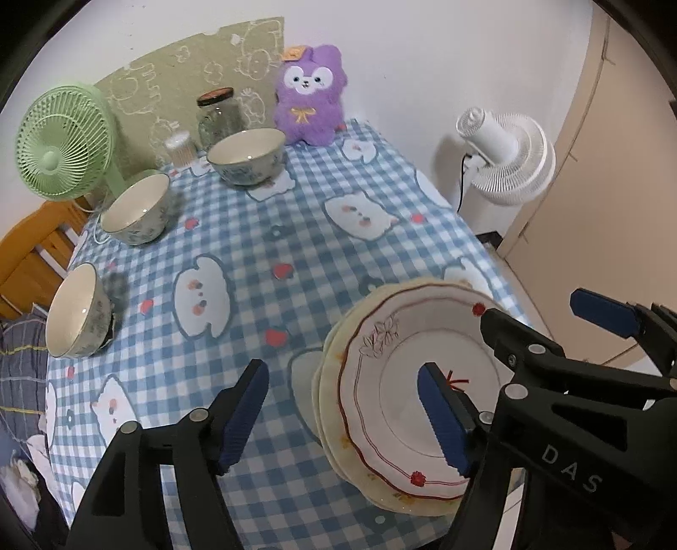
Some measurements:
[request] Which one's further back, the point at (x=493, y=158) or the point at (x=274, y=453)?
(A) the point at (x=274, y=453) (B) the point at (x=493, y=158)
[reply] (B) the point at (x=493, y=158)
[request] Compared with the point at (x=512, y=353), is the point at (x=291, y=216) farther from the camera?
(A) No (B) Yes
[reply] (B) Yes
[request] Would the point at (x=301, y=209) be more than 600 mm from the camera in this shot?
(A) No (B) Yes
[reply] (A) No
